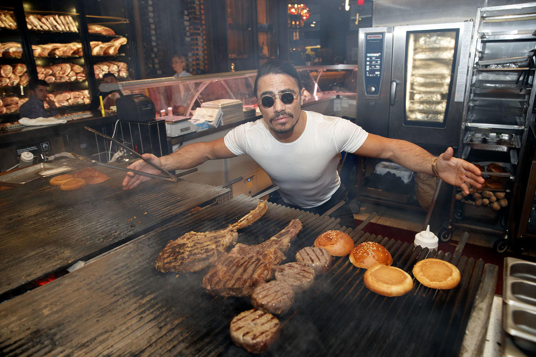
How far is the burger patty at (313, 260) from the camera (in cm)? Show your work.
Opposite edges: (295, 259), (331, 259)
Real size ≈ 18.8 cm
Size in the image = 331 - 295 = 36 px
Focal length ≈ 330 px
Distance from the camera = focal length * real size / size in the image = 330 * 18.8 / 36 = 172.3 cm
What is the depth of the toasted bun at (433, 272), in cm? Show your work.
Opposite edges: (413, 268), (460, 279)
Real size ≈ 23.5 cm
Size in the image = sqrt((460 - 413)^2 + (279 - 268)^2) = 48 px
Distance from the camera = focal length * real size / size in the image = 330 * 23.5 / 48 = 161.6 cm
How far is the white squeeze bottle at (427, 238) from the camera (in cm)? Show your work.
Opposite edges: (428, 224), (428, 248)
Real size ≈ 14.0 cm
Size in the image = 248 - 224 = 24 px
Distance from the camera = focal length * real size / size in the image = 330 * 14.0 / 24 = 192.5 cm
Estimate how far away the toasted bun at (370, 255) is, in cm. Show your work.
Opposite edges: (348, 258), (389, 252)
Real size ≈ 21.5 cm
Size in the image = sqrt((389 - 348)^2 + (258 - 252)^2) = 41 px
Distance from the camera = focal length * real size / size in the image = 330 * 21.5 / 41 = 173.0 cm
